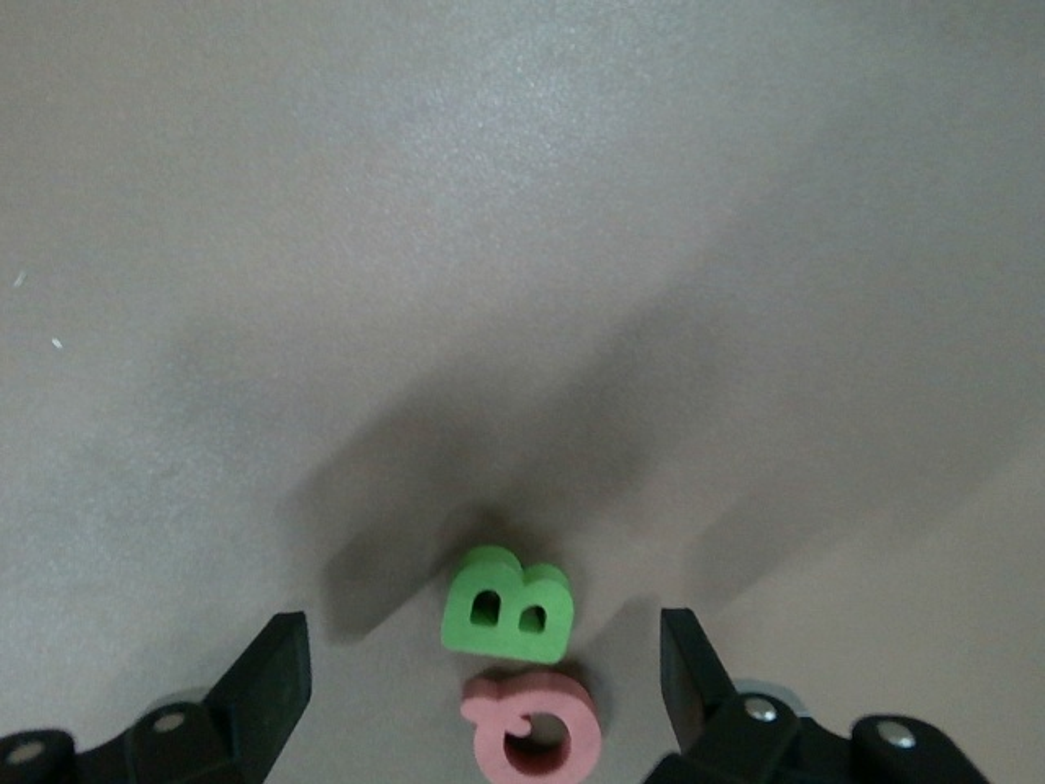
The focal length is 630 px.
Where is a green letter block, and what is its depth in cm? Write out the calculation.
Pixel: (510, 611)
Edge pixels: (450, 593), (571, 617)
Span in the image = sqrt((571 - 450)**2 + (617 - 593)**2) = 123 px
Physical span ~ 3.0 cm
Depth = focal length * physical span / span in the image = 630 * 3.0 / 123 = 15.4 cm
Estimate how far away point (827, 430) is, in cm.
15.6
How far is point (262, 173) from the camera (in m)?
0.135
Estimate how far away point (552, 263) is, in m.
0.143
